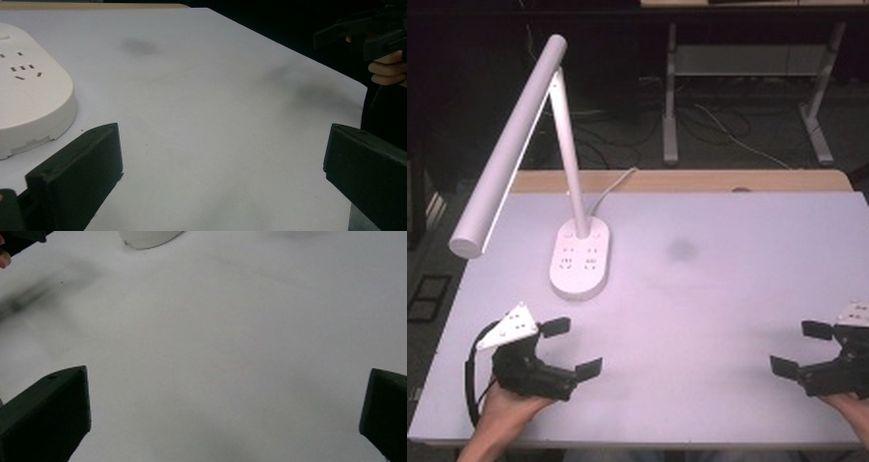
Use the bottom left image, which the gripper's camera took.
lens-to-sheet near (230, 326) distance: 0.249 m
line length the spot at pixel (334, 368) to the sheet near (230, 326): 0.091 m
distance camera to the spot at pixel (209, 397): 0.211 m
camera range to the spot at pixel (334, 368): 0.198 m
the spot at pixel (252, 328) distance to camera: 0.241 m
est. distance the spot at pixel (209, 397) to the spot at pixel (300, 240): 0.196 m
camera proximity the spot at pixel (244, 258) vs the spot at pixel (0, 308): the spot at pixel (244, 258)
which nearer the spot at pixel (108, 429) vs the spot at pixel (300, 240): the spot at pixel (108, 429)
